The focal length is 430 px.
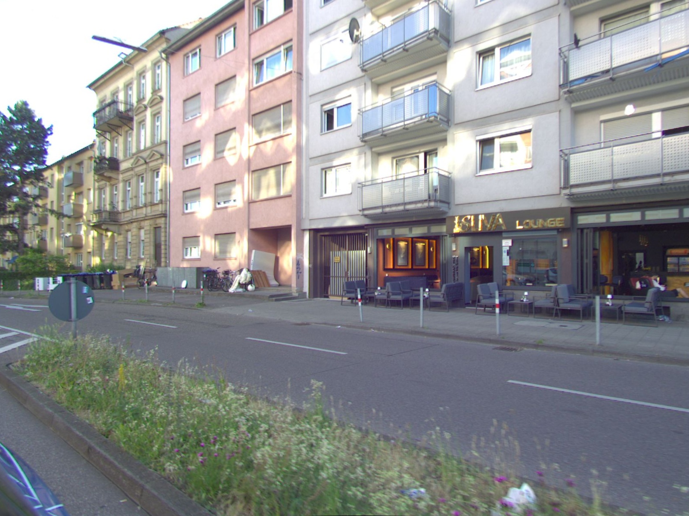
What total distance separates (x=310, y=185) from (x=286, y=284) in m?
6.04

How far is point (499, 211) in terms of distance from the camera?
44.9 feet

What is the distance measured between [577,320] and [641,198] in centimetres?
361

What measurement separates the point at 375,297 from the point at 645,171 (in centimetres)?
893

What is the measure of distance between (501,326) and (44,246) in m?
50.9

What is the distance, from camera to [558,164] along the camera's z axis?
12472 mm

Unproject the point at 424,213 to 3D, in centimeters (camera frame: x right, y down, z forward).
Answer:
(289, -156, 1541)

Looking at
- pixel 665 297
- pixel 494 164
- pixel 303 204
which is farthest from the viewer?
pixel 303 204

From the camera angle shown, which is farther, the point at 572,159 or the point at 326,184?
the point at 326,184

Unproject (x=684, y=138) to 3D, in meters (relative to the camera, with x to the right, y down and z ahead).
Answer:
(7.97, -2.72, 9.76)

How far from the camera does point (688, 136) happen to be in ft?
31.9

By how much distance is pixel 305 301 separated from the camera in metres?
19.4

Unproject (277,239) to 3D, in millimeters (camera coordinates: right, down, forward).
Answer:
(-3633, -998, 23767)

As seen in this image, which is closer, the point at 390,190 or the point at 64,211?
the point at 390,190

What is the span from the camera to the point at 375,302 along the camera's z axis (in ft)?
51.8

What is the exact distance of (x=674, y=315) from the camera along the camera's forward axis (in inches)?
427

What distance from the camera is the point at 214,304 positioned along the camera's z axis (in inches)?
733

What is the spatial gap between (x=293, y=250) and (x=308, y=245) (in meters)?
3.12

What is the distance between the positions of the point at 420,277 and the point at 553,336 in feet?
35.4

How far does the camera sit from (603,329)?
968cm

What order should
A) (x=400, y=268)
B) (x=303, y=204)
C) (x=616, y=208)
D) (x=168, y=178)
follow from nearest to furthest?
(x=616, y=208) → (x=400, y=268) → (x=303, y=204) → (x=168, y=178)

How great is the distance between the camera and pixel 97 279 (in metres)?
28.8

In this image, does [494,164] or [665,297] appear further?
[494,164]
